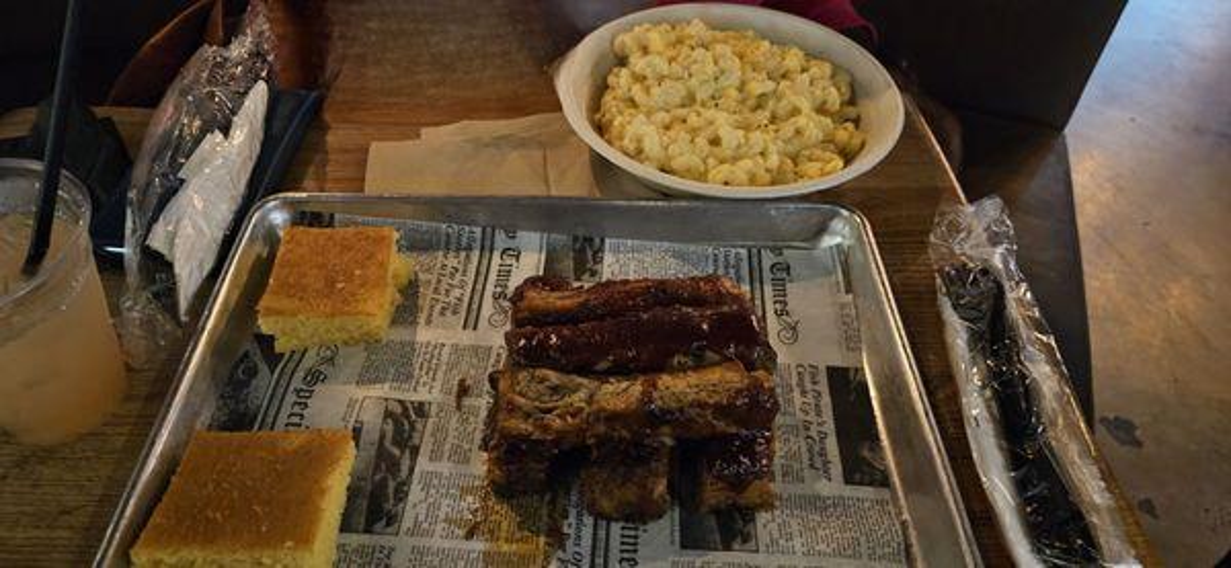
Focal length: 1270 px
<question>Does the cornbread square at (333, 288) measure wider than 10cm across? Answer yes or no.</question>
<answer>no</answer>
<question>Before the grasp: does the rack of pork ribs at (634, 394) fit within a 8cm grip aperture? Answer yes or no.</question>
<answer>no</answer>
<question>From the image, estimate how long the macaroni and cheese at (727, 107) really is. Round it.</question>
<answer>Best guess, 14cm.</answer>
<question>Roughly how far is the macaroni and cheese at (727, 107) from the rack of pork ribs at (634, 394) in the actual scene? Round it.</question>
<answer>About 22cm.</answer>
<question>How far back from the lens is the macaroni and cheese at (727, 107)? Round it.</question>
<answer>70cm.</answer>
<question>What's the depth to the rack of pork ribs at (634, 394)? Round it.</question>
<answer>Roughly 54cm from the viewpoint.</answer>
